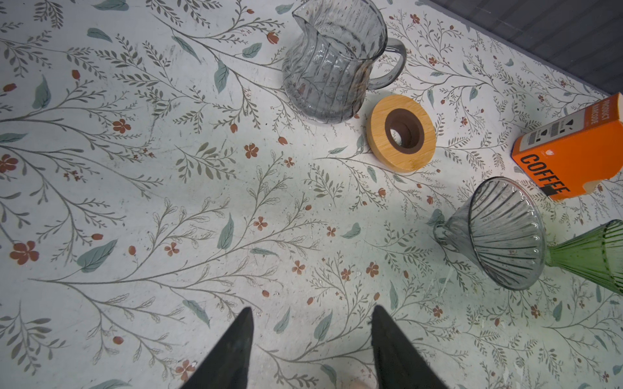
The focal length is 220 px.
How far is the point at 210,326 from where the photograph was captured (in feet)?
0.697

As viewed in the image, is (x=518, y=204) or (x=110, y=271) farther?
(x=518, y=204)

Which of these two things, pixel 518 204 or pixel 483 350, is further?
pixel 483 350

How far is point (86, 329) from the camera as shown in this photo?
18.7 centimetres

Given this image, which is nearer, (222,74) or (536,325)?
(222,74)

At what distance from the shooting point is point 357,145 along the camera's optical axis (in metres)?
0.296

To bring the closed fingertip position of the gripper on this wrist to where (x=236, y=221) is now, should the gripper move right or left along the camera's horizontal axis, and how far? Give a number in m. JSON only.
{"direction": "left", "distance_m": 0.081}

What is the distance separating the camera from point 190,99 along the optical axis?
0.245 metres

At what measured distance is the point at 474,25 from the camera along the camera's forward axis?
41.5 cm

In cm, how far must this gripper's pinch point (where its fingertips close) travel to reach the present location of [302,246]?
15.7

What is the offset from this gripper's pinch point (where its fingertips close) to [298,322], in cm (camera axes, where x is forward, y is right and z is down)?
(14.1, -1.4, 7.8)

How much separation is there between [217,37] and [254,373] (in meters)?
0.354

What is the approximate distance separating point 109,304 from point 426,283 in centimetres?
34.3

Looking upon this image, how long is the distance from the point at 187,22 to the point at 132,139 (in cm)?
14.9

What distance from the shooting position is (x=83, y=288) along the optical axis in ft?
0.628

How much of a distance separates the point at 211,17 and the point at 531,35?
617 mm

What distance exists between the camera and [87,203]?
0.203 m

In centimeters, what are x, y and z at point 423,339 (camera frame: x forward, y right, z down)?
(27.1, 13.9, 16.9)

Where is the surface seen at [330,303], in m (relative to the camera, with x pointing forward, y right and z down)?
(0.248, 0.021, 0.115)

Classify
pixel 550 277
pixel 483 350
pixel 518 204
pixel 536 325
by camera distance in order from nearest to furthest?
pixel 518 204
pixel 483 350
pixel 536 325
pixel 550 277

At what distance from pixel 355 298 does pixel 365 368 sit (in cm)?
7.0

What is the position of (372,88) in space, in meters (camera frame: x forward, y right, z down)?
(0.288, 0.080, -0.131)

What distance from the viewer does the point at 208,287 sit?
218 mm

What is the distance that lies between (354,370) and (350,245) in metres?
0.126

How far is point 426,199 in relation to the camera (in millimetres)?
311

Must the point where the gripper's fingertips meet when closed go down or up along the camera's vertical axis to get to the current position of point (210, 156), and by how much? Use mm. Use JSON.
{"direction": "up", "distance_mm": 90}

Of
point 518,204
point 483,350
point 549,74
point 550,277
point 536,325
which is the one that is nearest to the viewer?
point 518,204
